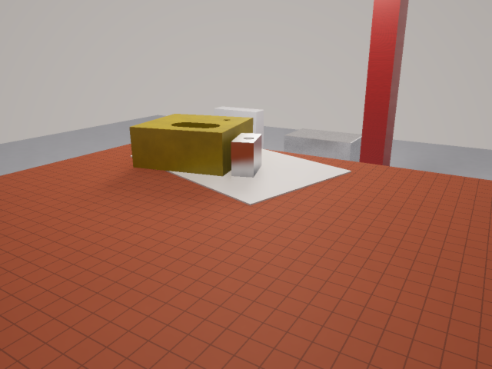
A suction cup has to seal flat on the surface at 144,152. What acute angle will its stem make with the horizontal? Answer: 0 deg
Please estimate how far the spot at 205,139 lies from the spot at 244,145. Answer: 7.0 cm
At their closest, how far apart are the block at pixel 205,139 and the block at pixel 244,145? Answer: 0.5 cm
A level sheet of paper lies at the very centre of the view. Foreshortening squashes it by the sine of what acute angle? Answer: 18 deg
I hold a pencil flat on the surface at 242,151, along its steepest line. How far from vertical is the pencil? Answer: 0 deg
